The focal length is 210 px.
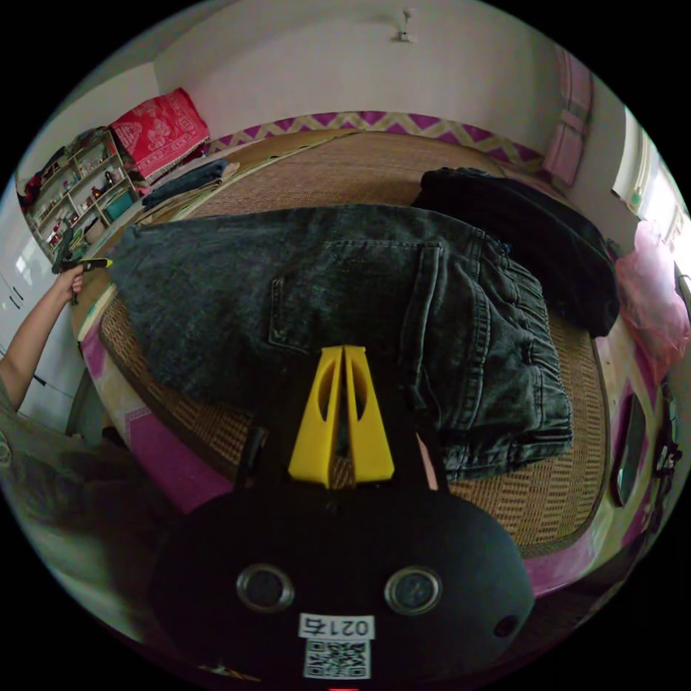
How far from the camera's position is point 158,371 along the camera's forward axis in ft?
0.61

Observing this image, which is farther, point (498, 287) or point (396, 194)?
point (396, 194)

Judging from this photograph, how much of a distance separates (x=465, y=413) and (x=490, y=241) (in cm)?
21.1

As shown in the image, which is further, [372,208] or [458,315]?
[372,208]

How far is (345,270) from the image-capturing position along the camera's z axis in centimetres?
21.5

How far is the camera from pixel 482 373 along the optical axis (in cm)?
13.9

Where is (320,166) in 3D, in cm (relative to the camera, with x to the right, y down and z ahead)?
(-7.7, -55.5, 51.3)

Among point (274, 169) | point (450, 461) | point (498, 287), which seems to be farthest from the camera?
point (274, 169)

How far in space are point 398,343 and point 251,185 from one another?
64.3cm

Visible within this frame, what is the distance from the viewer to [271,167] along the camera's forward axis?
1.868ft

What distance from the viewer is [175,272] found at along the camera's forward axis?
0.933 feet

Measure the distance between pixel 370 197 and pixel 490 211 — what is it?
0.24m

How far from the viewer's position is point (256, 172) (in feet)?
1.81

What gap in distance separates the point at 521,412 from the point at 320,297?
0.21 meters

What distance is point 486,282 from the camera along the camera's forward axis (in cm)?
18.4

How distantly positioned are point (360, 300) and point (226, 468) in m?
0.20

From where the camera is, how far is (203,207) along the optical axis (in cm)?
44.0

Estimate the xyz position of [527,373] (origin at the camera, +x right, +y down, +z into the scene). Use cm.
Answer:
(14.7, 2.2, 13.0)

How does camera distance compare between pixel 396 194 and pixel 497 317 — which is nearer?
pixel 497 317

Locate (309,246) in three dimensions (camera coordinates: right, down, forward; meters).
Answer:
(-0.047, -0.130, 0.256)

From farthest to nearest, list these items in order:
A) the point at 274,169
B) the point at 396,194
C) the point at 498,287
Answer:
the point at 274,169 > the point at 396,194 > the point at 498,287

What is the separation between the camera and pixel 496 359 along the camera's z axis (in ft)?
0.46

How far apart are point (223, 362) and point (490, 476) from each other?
0.28m
